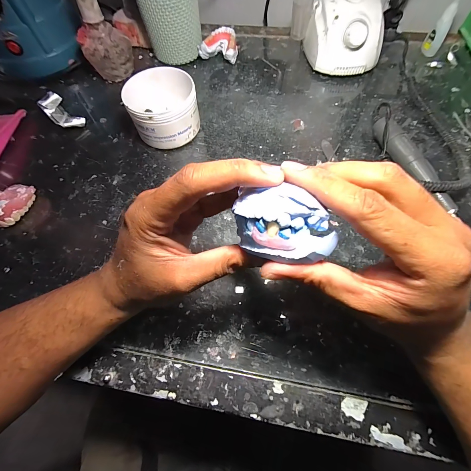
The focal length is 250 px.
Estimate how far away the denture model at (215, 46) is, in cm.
43.6
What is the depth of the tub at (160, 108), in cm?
34.2
